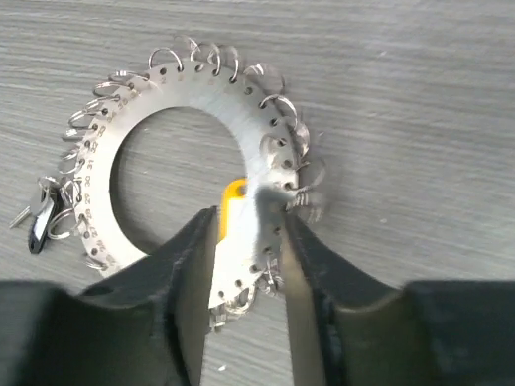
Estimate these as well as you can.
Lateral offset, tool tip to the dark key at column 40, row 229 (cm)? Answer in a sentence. The sideways correction needed to align the end effector with the dark key at column 40, row 229 is 14.0 centimeters to the left.
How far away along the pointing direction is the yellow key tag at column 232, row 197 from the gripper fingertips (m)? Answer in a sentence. Depth-wise, along the approach, the yellow key tag at column 232, row 197 lies in front of the fingers by 0.045 meters.
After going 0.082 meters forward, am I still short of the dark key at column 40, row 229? no
